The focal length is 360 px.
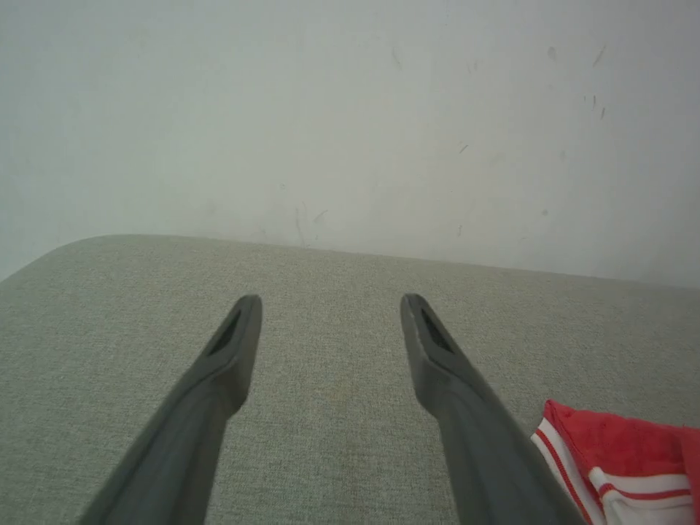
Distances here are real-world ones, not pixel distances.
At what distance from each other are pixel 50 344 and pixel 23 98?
18.23 inches

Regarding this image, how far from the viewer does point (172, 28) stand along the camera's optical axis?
1.466ft

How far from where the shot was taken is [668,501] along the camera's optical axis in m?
0.188

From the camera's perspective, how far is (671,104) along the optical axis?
0.478 metres

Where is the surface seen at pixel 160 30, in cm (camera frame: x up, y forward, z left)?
(30.4, 44.7, 24.8)

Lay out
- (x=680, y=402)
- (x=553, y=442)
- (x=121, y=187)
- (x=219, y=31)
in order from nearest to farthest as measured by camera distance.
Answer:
(x=553, y=442), (x=680, y=402), (x=219, y=31), (x=121, y=187)

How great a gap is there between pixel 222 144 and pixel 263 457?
45.9 cm

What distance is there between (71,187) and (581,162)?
2.653ft

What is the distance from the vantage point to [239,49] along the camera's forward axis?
45.9 centimetres

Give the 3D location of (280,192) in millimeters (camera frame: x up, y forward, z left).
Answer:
(111, 569, 113)

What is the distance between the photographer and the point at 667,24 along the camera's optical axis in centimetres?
42.8

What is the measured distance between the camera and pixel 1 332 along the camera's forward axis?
0.276 metres

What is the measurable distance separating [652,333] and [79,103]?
2.481 ft

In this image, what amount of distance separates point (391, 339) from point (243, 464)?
142mm

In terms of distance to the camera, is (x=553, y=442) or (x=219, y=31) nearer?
(x=553, y=442)

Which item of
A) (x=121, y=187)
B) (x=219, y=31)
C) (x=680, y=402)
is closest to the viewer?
(x=680, y=402)

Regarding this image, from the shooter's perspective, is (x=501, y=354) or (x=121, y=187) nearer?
(x=501, y=354)

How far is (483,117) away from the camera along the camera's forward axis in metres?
0.498

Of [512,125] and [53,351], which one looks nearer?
[53,351]

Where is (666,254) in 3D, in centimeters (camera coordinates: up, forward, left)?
(1.4, 60.5, -53.7)

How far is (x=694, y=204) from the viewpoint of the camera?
21.89 inches

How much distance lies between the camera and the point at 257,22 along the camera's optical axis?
17.39 inches

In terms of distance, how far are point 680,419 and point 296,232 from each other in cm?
50.9
